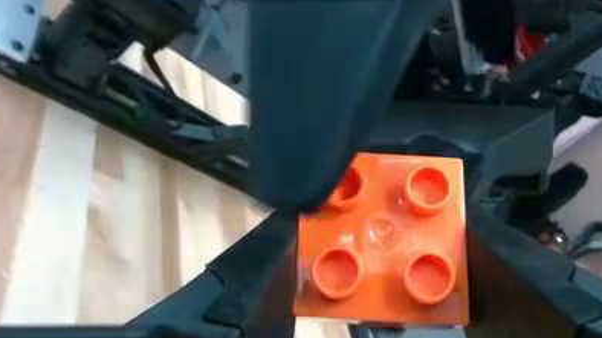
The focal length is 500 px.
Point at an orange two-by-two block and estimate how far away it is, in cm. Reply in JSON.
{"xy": [384, 245], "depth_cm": 9.0}
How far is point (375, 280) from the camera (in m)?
0.089
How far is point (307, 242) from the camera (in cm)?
9.2
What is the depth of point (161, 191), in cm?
44.9
